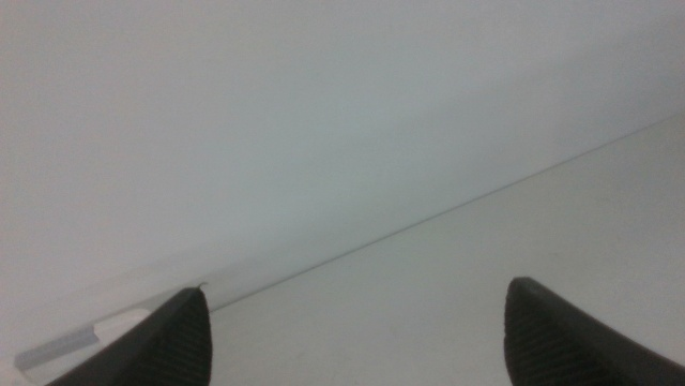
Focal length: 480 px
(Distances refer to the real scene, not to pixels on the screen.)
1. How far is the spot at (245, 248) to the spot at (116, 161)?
7.4 inches
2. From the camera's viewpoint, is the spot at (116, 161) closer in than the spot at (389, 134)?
Yes
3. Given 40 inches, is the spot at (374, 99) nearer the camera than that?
Yes
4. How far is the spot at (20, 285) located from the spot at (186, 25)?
12.9 inches
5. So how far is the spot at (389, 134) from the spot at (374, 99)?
2.2 inches
